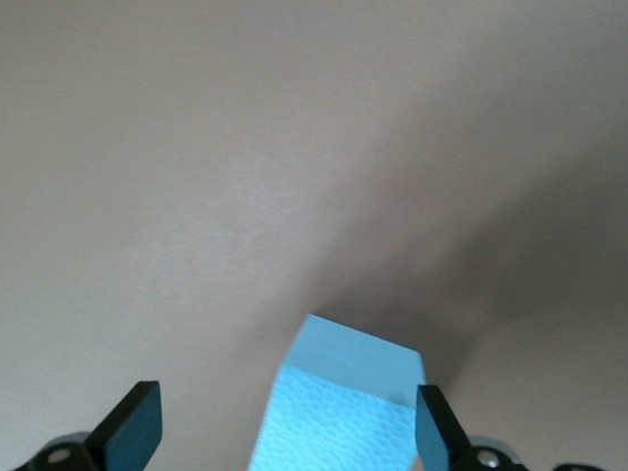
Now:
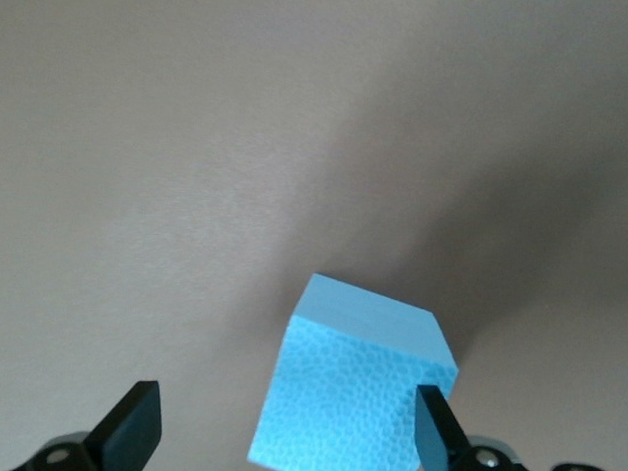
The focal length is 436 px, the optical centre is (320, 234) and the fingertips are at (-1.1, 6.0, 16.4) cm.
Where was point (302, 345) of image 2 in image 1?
[291, 391]
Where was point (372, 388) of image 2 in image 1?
[353, 431]
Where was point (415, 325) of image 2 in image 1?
[397, 367]
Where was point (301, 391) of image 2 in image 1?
[290, 431]
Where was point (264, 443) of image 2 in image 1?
out of view
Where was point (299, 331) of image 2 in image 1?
[288, 378]
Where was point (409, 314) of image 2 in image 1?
[394, 355]
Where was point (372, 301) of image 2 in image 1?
[360, 343]
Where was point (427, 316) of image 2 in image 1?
[411, 356]
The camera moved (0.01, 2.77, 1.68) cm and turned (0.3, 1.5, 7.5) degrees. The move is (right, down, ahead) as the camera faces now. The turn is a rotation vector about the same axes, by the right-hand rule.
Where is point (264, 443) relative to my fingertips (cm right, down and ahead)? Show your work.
Same point in image 1: out of view, so can't triangulate
Depth ≈ 15.4 cm
Right of the camera = (x - centre x) × depth / focal length = (264 - 320) × 15.4 / 436 = -2.0 cm
Down from the camera = (y - centre y) × depth / focal length = (443 - 234) × 15.4 / 436 = 7.4 cm
Offset = (right, down, depth) - fingertips = (-2.0, 7.4, 15.4) - (-1.1, 6.0, 16.4) = (-0.9, 1.4, -1.0) cm
Between the fingers? maybe
